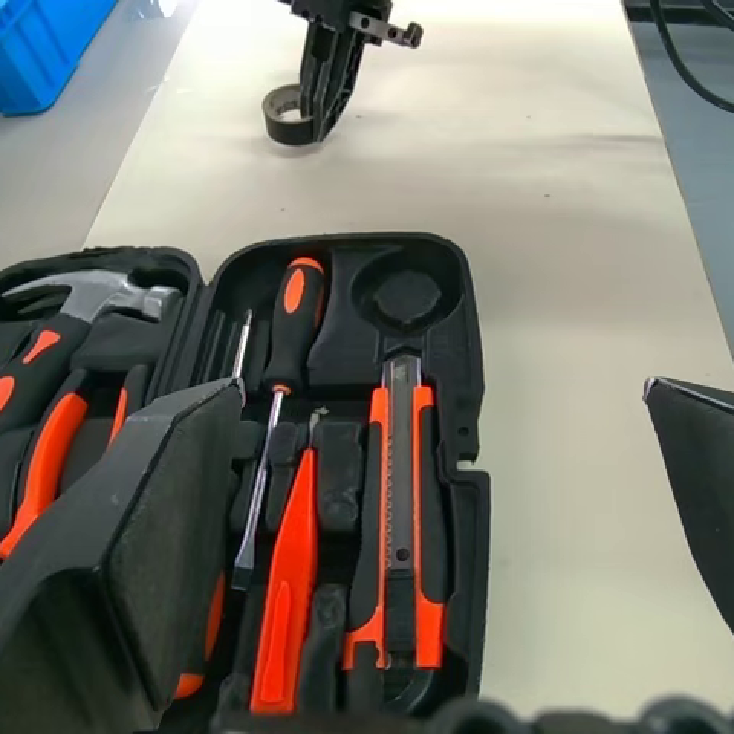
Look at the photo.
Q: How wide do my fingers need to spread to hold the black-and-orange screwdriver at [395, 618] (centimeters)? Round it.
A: Maybe 3 cm.
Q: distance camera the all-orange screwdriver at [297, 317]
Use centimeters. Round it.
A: Roughly 30 cm.
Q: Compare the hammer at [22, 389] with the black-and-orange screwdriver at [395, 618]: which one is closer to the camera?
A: The closer one is the black-and-orange screwdriver.
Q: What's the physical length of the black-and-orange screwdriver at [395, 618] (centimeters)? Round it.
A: Maybe 13 cm.
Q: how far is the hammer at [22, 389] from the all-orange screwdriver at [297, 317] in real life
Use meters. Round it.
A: My estimate is 0.14 m.
